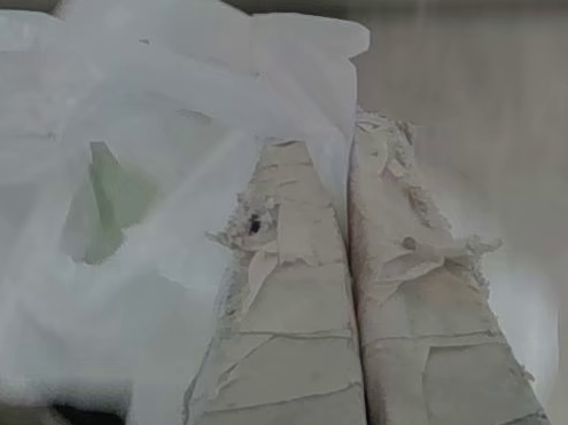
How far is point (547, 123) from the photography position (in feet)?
2.419

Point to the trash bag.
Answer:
[38, 163]

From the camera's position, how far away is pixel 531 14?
734mm

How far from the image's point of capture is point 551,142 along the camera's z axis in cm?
73.8

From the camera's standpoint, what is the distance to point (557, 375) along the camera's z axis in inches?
29.53

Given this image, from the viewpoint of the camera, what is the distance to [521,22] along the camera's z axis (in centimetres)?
73.4
